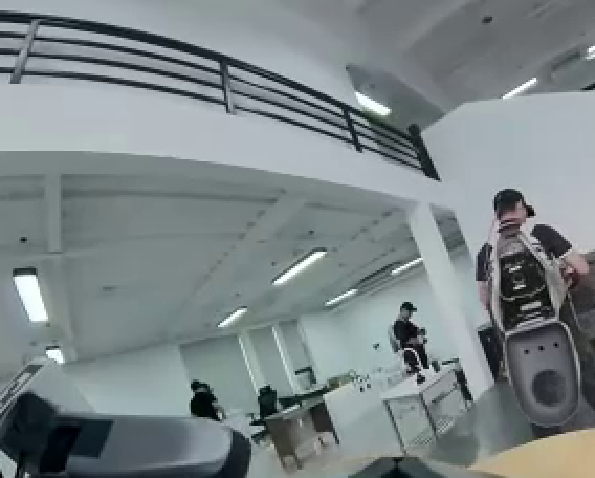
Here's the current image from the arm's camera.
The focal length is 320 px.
Is the spot at pixel (568, 34) less than 7.5 ft out from the lens? Write 1 for yes and 0 for no. -> 0
How far back from the lens is the spot at pixel (526, 449)? Answer in feet. -> 1.2
Guess how far the spot at pixel (367, 342) is from the lens. Answer in feet. -> 18.4
closer one? the spot at pixel (179, 435) / the spot at pixel (162, 114) -> spot at pixel (179, 435)
Let me know the depth of the spot at pixel (118, 313). Answer in feet. -> 14.4
What's the range from the camera to the spot at pixel (181, 120)? Answer in feet. -> 7.0
If you measured straight from the spot at pixel (162, 114) to the spot at pixel (179, 435) with a ruler, what would you get? Answer in feet. -> 7.5
How distant is the spot at pixel (367, 342) from the spot at pixel (568, 34)? Answer in feet. -> 22.3
